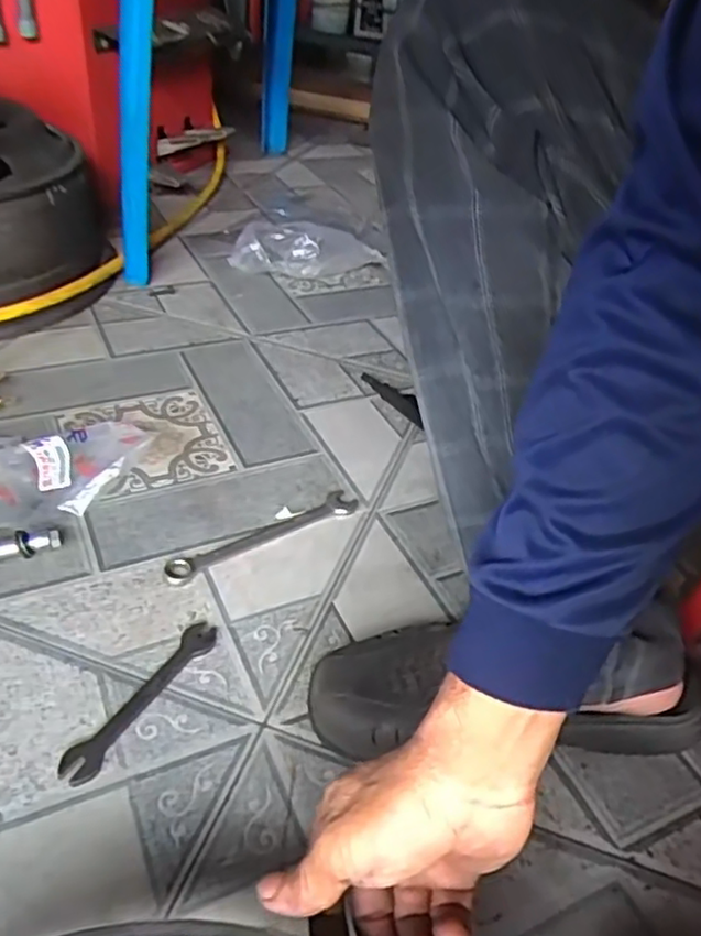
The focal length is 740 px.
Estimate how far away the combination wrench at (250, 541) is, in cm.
66.3
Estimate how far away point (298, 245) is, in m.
1.060
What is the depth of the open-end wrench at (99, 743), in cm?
52.7
